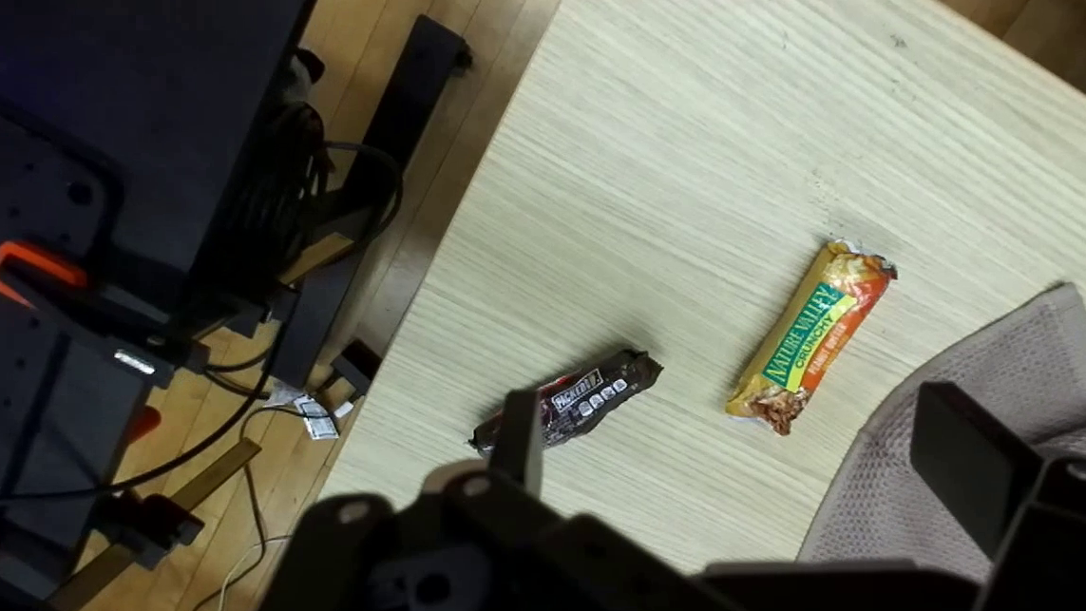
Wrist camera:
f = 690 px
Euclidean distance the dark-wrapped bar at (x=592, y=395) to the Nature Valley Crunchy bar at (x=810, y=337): 5 in
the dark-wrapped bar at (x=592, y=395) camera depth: 16 in
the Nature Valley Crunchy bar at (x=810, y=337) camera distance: 16 in
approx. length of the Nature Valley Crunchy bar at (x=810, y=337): 5 in
